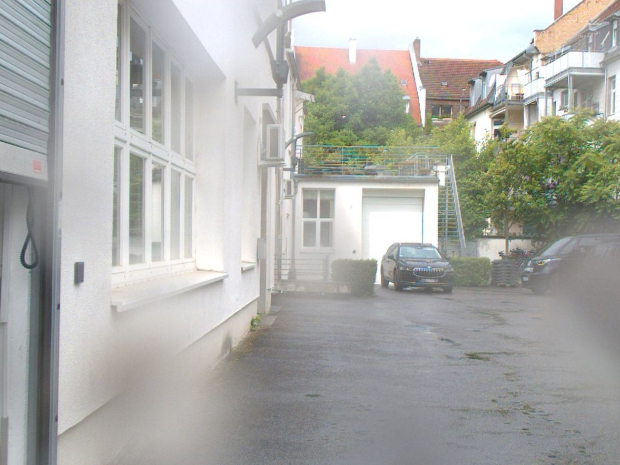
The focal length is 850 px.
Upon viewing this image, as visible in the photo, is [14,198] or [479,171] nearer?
[14,198]

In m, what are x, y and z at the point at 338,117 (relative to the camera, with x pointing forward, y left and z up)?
(62.48, -2.14, 8.02)

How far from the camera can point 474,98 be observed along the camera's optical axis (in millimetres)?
66730

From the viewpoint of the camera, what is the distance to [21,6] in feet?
11.6

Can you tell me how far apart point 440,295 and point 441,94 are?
5562 centimetres

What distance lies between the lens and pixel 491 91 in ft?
207

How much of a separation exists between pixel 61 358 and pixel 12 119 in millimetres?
1119

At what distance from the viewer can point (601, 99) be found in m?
47.8

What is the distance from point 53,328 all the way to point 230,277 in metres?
6.26

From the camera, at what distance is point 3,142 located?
3295mm

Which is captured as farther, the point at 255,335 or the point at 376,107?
the point at 376,107

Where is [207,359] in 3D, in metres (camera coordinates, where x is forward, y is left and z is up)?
(8.62, 1.04, -1.23)

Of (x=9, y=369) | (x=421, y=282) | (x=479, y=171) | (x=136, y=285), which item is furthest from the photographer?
(x=479, y=171)

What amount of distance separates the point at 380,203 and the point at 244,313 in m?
22.4

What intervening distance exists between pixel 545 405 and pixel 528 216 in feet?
114

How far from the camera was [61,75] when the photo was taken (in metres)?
3.88

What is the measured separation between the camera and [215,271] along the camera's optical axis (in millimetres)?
9699

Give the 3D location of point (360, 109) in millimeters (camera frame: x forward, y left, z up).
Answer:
(63811, -3805, 8760)

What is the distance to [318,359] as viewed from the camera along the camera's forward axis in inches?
406

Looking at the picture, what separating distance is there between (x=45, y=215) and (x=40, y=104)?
503 mm

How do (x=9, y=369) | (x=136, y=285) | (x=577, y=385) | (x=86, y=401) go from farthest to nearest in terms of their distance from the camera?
(x=577, y=385), (x=136, y=285), (x=86, y=401), (x=9, y=369)

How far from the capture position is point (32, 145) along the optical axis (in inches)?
142

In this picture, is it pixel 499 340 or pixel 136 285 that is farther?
pixel 499 340
